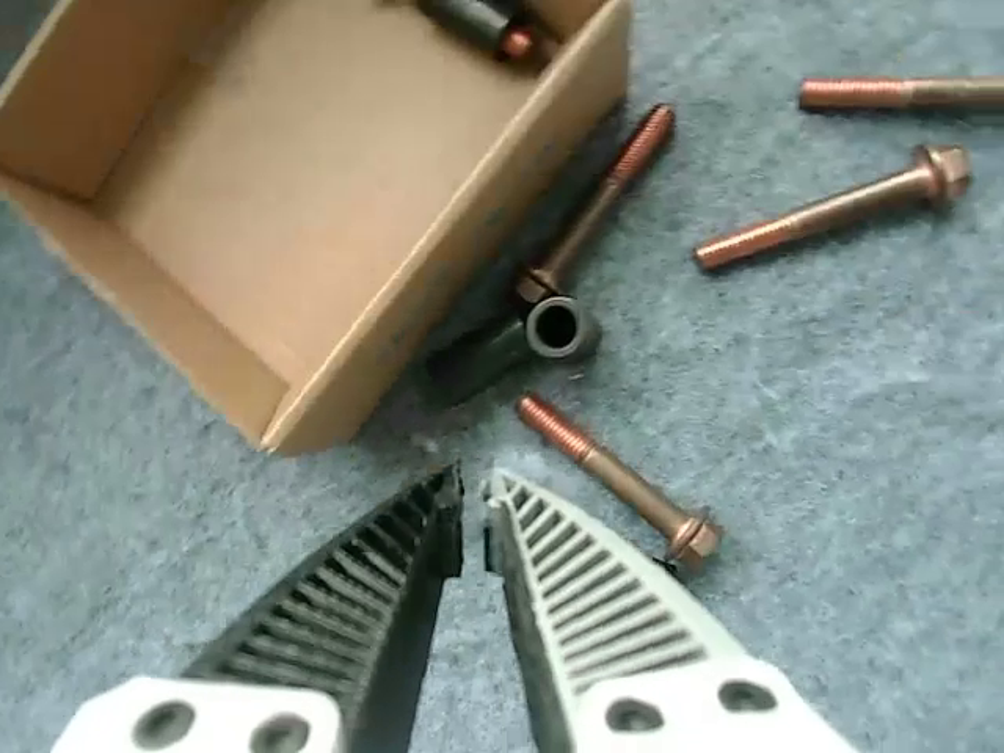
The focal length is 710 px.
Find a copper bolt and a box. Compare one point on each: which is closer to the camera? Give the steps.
Copper bolt: at (542, 281), depth ≈ 21.9 cm
Box: at (276, 179), depth ≈ 25.6 cm
Compare the depths: 21.9 < 25.6
Closer to the camera: copper bolt
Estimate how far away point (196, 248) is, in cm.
26.3
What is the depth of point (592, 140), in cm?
23.2
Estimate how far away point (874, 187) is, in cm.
20.3
